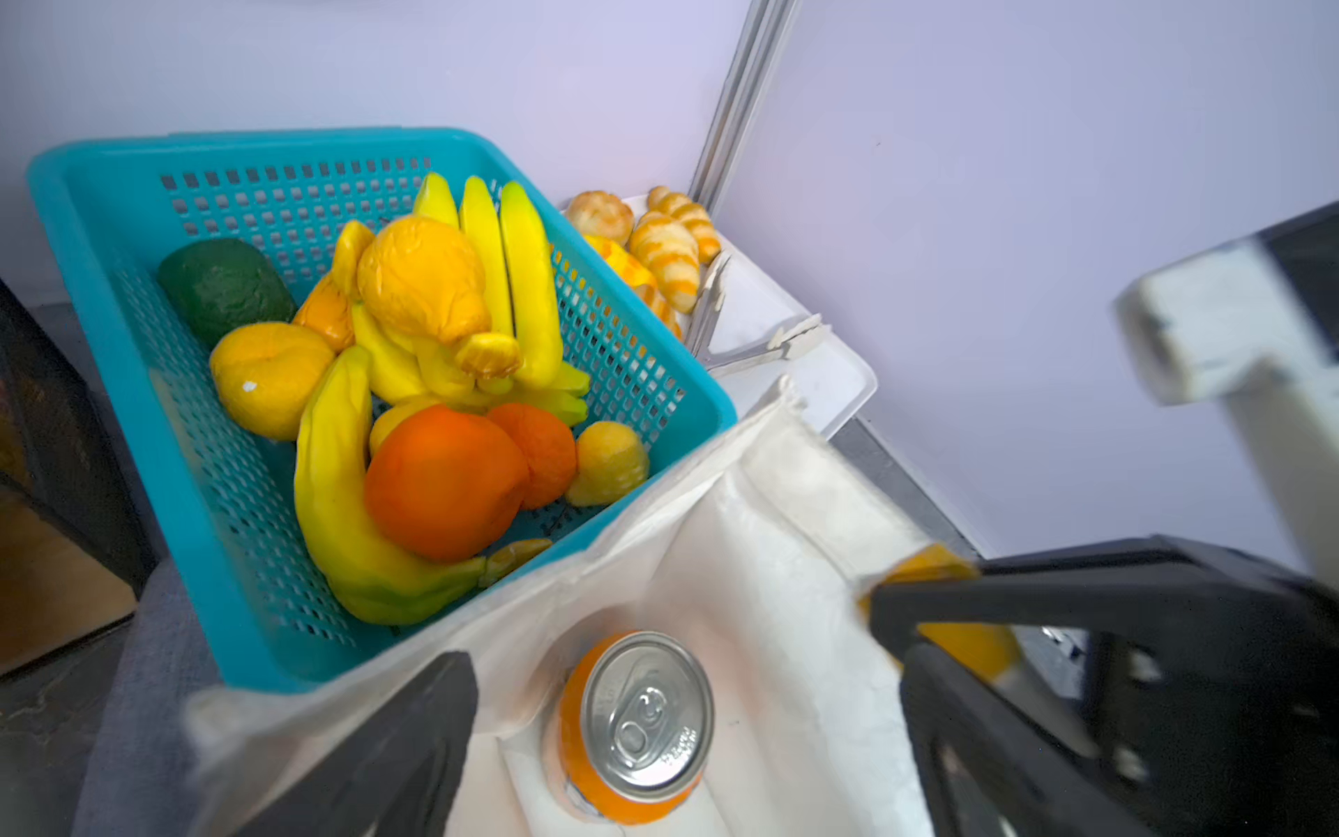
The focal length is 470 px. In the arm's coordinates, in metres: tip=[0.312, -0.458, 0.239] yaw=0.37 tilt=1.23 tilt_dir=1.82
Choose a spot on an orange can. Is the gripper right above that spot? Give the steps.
Orange can: pixel (634, 719)
Spot straight below the gripper: (576, 771)
Error right in the picture ≈ 0.018 m
Error up in the picture ≈ 0.014 m
Picture right, in the arm's axes = (cos(yaw), sin(yaw)) = (cos(0.37), sin(0.37)) = (0.932, 0.362)
Picture up, in the arm's axes = (-sin(yaw), cos(yaw)) = (-0.362, 0.932)
Move = error right × picture right + error up × picture up = 0.018 × (0.932, 0.362) + 0.014 × (-0.362, 0.932) = (0.012, 0.020) m
Goal = tip + move = (0.312, -0.458) + (0.012, 0.020) = (0.324, -0.438) m
Distance to move = √(0.012² + 0.020²) = 0.023 m
Lined up (within 0.02 m)? 0.023 ≥ 0.02, so no
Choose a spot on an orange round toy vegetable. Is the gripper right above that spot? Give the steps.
Orange round toy vegetable: pixel (448, 472)
Spot straight below the gripper: (576, 771)
Error right in the picture ≈ -0.077 m
Error up in the picture ≈ 0.109 m
Picture right, in the arm's axes = (cos(yaw), sin(yaw)) = (cos(0.37), sin(0.37)) = (0.932, 0.362)
Picture up, in the arm's axes = (-sin(yaw), cos(yaw)) = (-0.362, 0.932)
Move = error right × picture right + error up × picture up = -0.077 × (0.932, 0.362) + 0.109 × (-0.362, 0.932) = (-0.111, 0.074) m
Goal = tip + move = (0.312, -0.458) + (-0.111, 0.074) = (0.201, -0.384) m
Distance to move = √((-0.111)² + 0.074²) = 0.133 m
Lined up (within 0.02 m)? 0.133 ≥ 0.02, so no
